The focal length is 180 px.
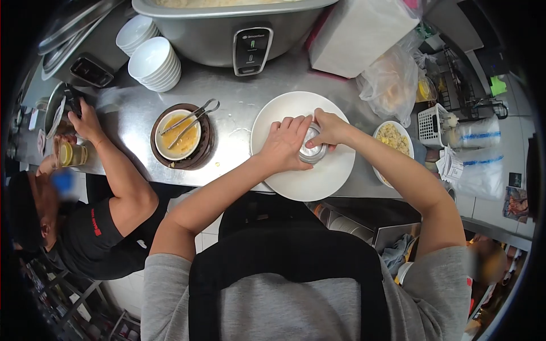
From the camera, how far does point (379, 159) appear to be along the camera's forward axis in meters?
0.24

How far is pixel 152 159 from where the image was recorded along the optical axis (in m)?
0.38

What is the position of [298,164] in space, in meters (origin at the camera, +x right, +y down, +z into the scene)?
(0.052, -0.026, 0.359)

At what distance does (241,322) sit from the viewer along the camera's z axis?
0.12 metres

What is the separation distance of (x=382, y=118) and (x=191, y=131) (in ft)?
1.77

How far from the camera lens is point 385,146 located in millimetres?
239

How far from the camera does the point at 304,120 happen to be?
35.0 centimetres

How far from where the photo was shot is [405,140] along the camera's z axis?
1.439ft

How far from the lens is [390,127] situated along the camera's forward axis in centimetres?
42.7

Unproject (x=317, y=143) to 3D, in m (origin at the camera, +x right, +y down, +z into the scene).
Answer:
(0.092, -0.072, 0.356)

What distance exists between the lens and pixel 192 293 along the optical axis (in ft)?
0.44

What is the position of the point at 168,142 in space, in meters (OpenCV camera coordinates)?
(-0.234, -0.078, 0.333)

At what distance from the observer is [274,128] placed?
1.172 ft

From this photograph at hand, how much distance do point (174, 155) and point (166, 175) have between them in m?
0.08

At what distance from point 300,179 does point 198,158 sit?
228 millimetres

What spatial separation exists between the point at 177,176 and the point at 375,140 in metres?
0.43
